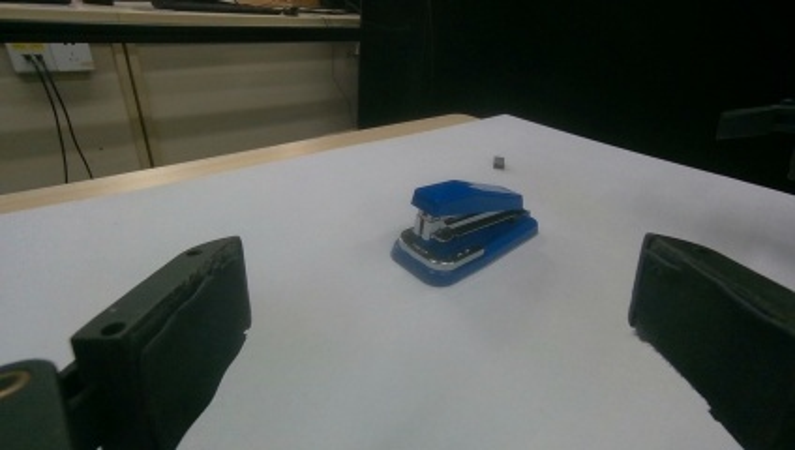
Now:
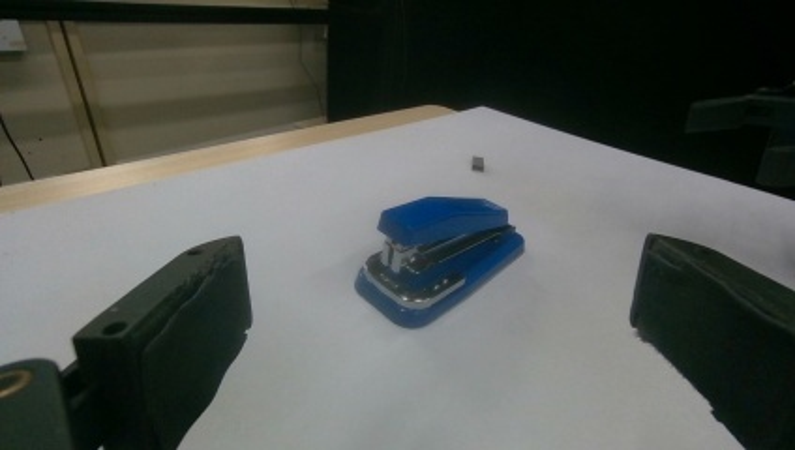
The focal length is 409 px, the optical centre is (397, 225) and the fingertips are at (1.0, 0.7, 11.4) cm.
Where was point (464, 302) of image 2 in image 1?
[483, 270]
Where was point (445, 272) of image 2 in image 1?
[467, 244]
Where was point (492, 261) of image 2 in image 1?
[508, 238]
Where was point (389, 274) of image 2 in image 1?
[420, 243]
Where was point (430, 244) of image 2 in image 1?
[455, 218]
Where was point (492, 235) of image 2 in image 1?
[509, 216]
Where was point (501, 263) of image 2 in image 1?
[517, 240]
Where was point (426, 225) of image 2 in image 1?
[452, 200]
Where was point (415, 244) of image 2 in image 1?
[442, 216]
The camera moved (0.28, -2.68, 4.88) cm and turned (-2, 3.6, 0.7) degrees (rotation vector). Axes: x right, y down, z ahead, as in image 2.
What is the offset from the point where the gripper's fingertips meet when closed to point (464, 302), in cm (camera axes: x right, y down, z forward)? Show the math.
In image 1: (483, 270)
Lens distortion: small
With the camera's turn undone = (483, 270) rotated by (2, -3.6, -0.7) degrees = (457, 254)
Shift in y = 254 - 302 = -48 px
Pixels from centre = 254 - 225 = 29 px
Depth = (focal length * move down - pixels from centre * move ahead) / shift = (409 * (-2.68) - 29 * 4.88) / (-48) = (-1096.12 - 141.52) / (-48) = -1237.64 / (-48) = 25.8 cm
Right of the camera = (x - centre x) * depth / focal length = (464 - 397) * 25.8 / 409 = 4.2 cm
Down from the camera = (y - centre y) * depth / focal length = (302 - 225) * 25.8 / 409 = 4.9 cm
From the fingertips = (right, down, depth) - fingertips = (4.2, 4.9, 25.8) - (1.0, 0.7, 11.4) = (3.2, 4.2, 14.4) cm
Would closing now pinch that exact spot? no
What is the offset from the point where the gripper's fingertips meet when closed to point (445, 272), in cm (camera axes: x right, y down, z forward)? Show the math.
In image 1: (467, 244)
Lens distortion: small
With the camera's turn undone = (467, 244) rotated by (2, -3.6, -0.7) degrees = (441, 229)
Shift in y = 229 - 272 = -43 px
Pixels from centre = 229 - 225 = 4 px
Depth = (focal length * move down - pixels from centre * move ahead) / shift = (409 * (-2.68) - 4 * 4.88) / (-43) = (-1096.12 - 19.52) / (-43) = -1115.64 / (-43) = 25.9 cm
Right of the camera = (x - centre x) * depth / focal length = (445 - 397) * 25.9 / 409 = 3.0 cm
Down from the camera = (y - centre y) * depth / focal length = (272 - 225) * 25.9 / 409 = 3.0 cm
From the fingertips = (right, down, depth) - fingertips = (3.0, 3.0, 25.9) - (1.0, 0.7, 11.4) = (2.0, 2.3, 14.5) cm
Would closing now pinch that exact spot? no
